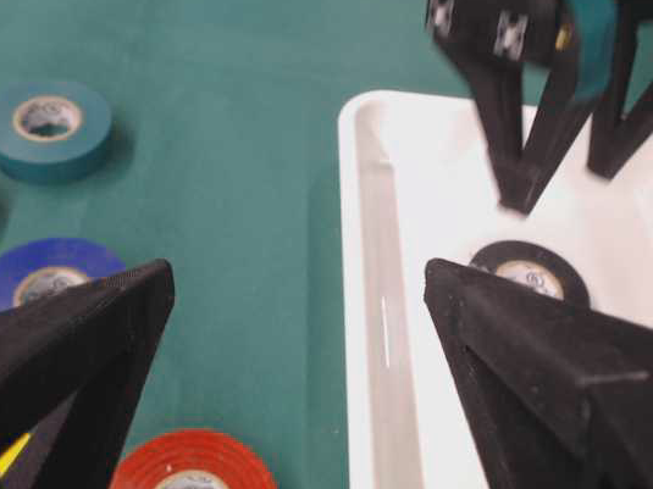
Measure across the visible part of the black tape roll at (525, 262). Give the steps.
Real span ~ 5.7 cm
Edge pixels: (484, 247), (586, 288)
Span in pixels = sqrt((586 - 484)**2 + (288 - 247)**2) = 110 px
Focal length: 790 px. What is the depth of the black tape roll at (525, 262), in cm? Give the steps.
Distance from the camera = focal length * real span / span in pixels = 790 * 5.7 / 110 = 40.9 cm
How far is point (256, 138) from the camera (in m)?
0.483
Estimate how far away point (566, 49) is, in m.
0.236
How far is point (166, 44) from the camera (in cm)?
52.6
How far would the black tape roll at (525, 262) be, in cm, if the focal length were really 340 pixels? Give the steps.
Distance from the camera = focal length * real span / span in pixels = 340 * 5.7 / 110 = 17.6 cm
